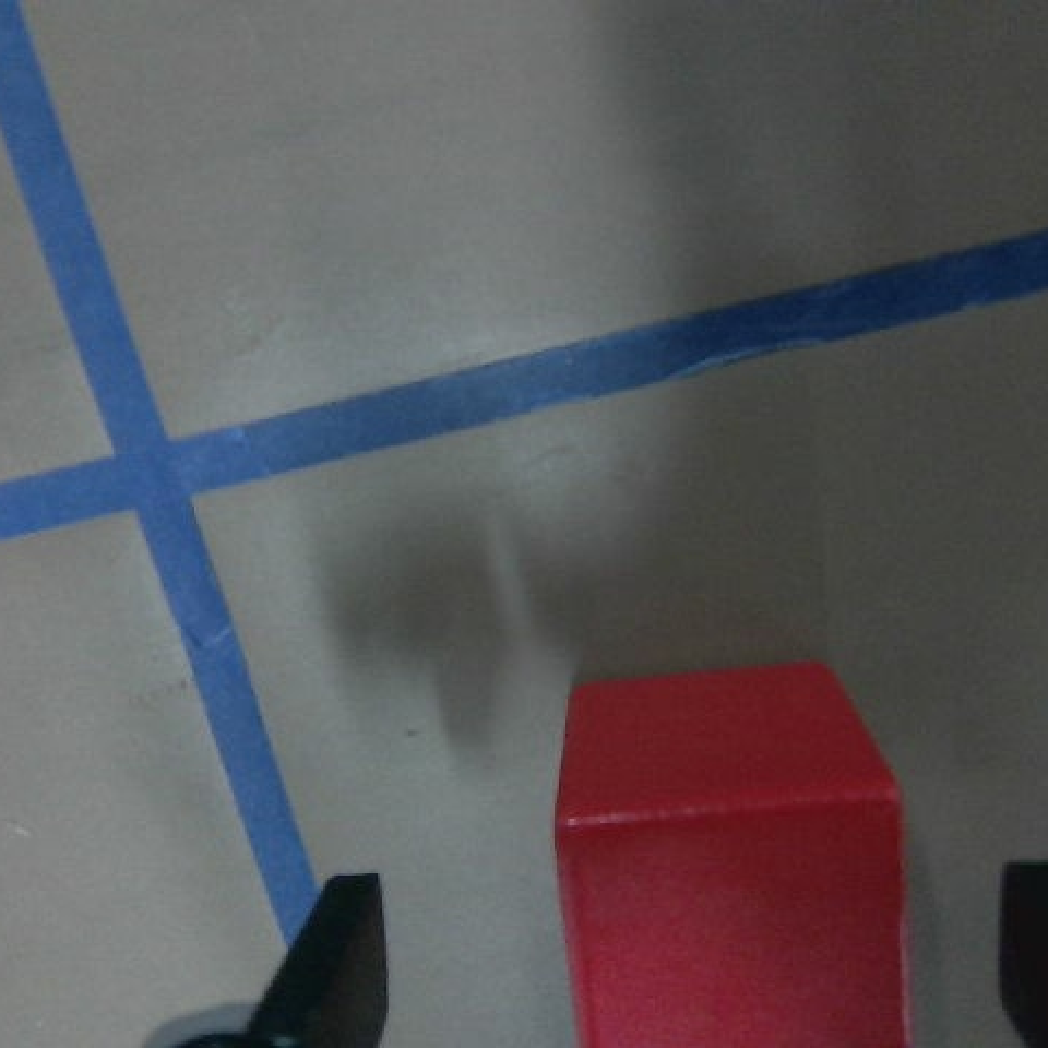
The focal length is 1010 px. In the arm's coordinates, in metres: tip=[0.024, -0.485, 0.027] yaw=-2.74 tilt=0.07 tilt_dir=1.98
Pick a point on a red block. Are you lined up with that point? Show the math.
Red block: pixel (728, 806)
Going straight down, the gripper lands at: (684, 891)
Offset right in the picture ≈ 0.005 m
Offset up in the picture ≈ 0.022 m
Picture right, in the arm's axes = (cos(yaw), sin(yaw)) = (cos(-2.74), sin(-2.74)) = (-0.920, -0.391)
Picture up, in the arm's axes = (-sin(yaw), cos(yaw)) = (0.391, -0.920)
Move = offset right × picture right + offset up × picture up = 0.005 × (-0.920, -0.391) + 0.022 × (0.391, -0.920) = (0.004, -0.022) m
Target = tip + move = (0.024, -0.485) + (0.004, -0.022) = (0.028, -0.507) m
Distance to move = √(0.004² + (-0.022)²) = 0.022 m
Lined up (within 0.02 m)? 0.022 ≥ 0.02, so no
